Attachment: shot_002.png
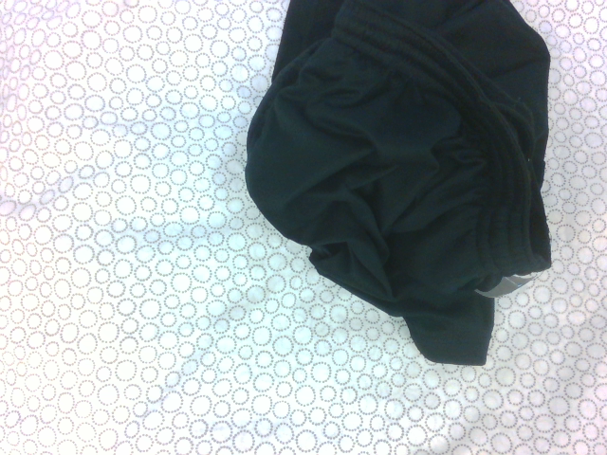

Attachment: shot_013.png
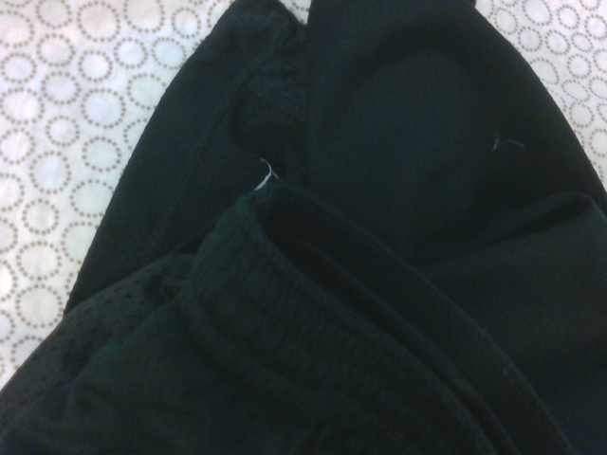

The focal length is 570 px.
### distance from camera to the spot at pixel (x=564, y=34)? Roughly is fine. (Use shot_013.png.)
About 299 mm.

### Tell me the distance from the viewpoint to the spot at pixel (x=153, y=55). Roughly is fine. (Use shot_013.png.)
Its depth is about 252 mm.

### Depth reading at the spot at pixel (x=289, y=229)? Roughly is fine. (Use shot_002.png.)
Depth: 448 mm.

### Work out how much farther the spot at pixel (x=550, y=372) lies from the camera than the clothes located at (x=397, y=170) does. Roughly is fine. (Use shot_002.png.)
The spot at pixel (x=550, y=372) is 71 mm farther back.

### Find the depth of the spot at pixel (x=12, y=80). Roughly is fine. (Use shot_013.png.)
That's 240 mm.

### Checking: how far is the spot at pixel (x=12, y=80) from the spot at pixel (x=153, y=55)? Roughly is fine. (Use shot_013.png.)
It comes to 58 mm.

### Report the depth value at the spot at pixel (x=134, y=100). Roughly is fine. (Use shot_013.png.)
I'd say 247 mm.

